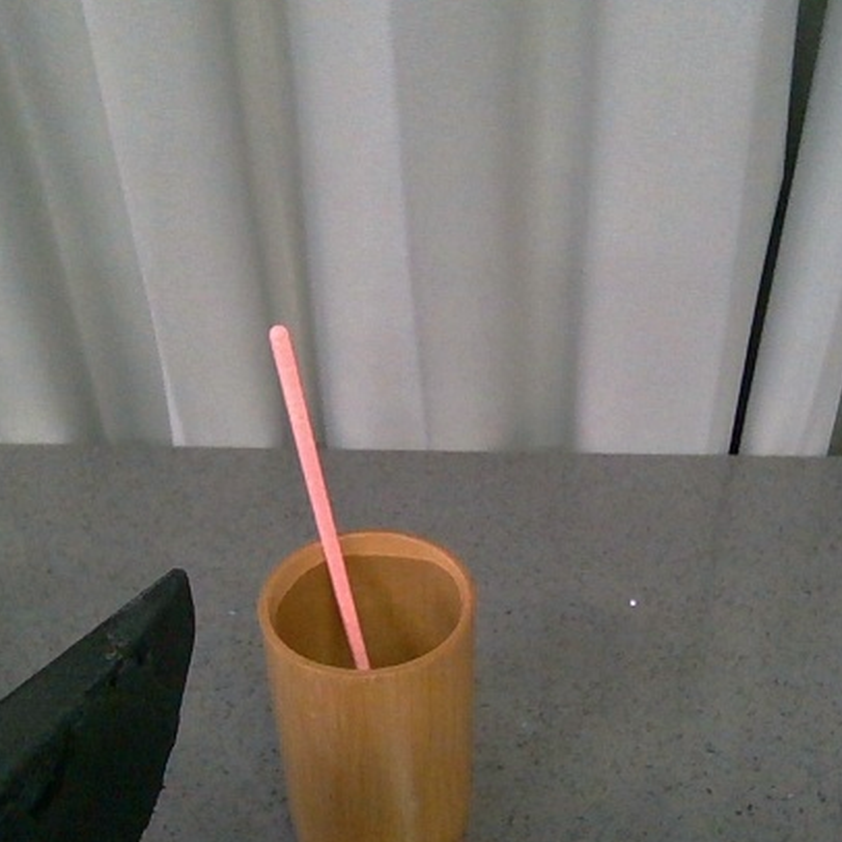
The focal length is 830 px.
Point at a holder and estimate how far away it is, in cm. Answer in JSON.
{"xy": [370, 731], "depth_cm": 28.7}
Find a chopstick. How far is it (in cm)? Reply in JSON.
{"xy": [316, 484], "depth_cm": 32.9}
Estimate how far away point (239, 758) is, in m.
0.398
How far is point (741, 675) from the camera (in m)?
0.439
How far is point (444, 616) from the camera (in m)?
0.335
